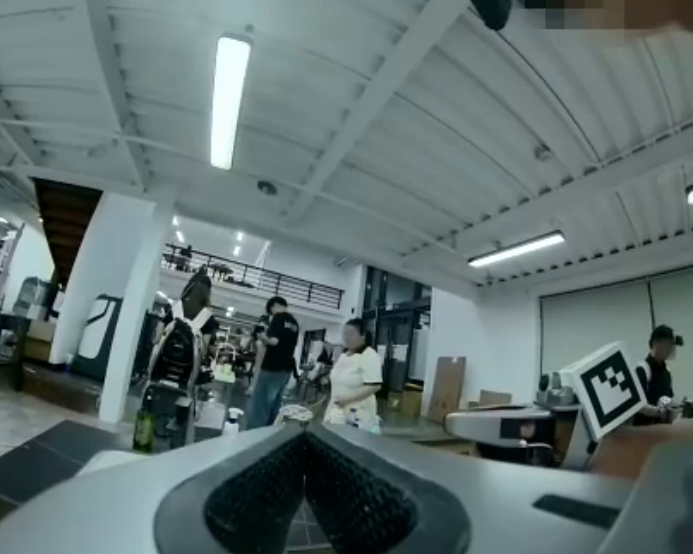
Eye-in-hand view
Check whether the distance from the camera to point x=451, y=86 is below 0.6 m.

no

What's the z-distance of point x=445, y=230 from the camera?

about 3.20 m

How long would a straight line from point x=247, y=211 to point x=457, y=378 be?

about 4.35 m

